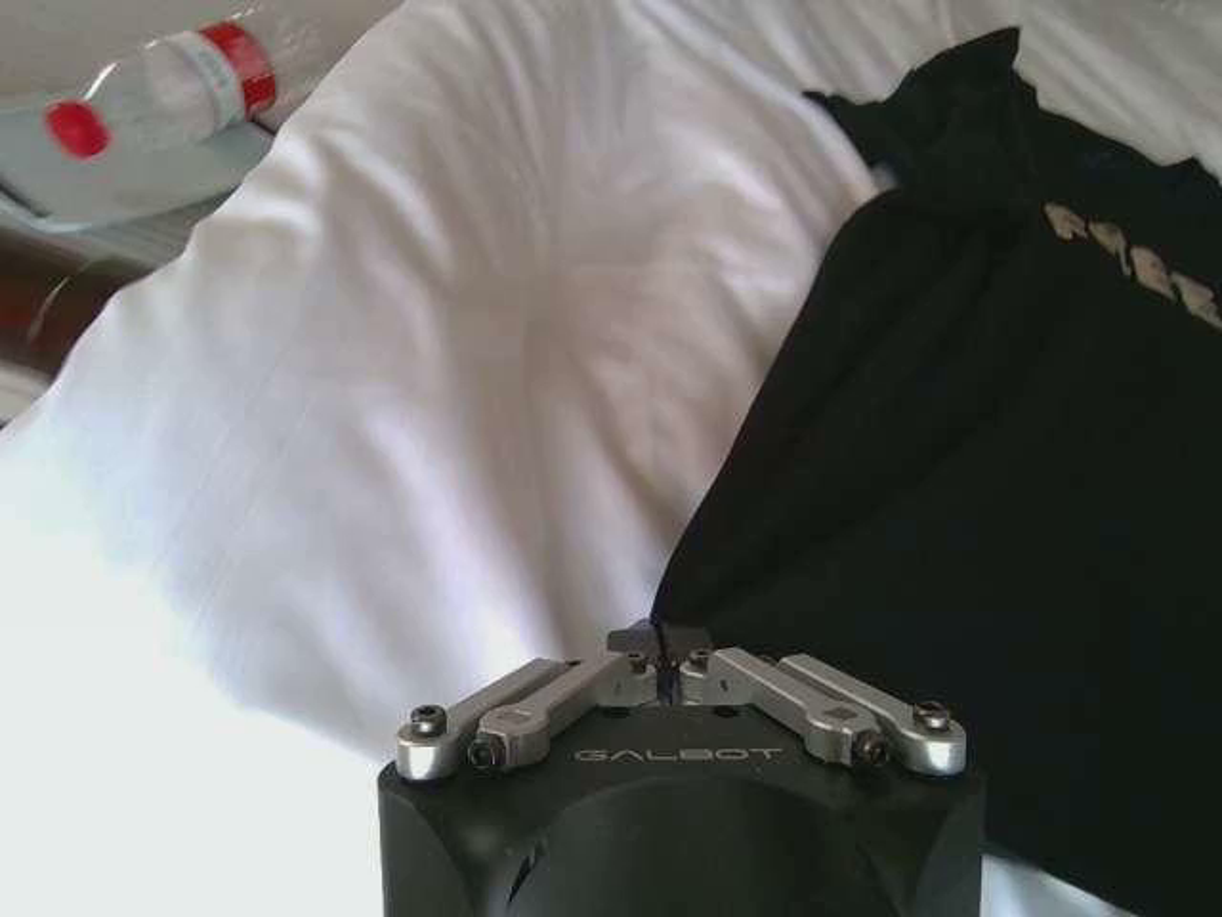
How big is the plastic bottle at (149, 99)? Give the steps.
Real span ≈ 20.1 cm
Edge pixels: (50, 133), (317, 44)
Apparent span = √((317 - 50)² + (133 - 44)²) = 281 px
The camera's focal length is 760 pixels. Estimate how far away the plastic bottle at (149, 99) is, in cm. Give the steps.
Depth = focal length × real span / apparent span = 760 × 20.1 / 281 = 54.4 cm
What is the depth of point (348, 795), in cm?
19.2
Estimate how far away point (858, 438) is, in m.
0.316
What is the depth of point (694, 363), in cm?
33.5
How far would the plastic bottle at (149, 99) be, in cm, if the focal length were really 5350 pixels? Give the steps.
Depth = focal length × real span / apparent span = 5350 × 20.1 / 281 = 382.7 cm
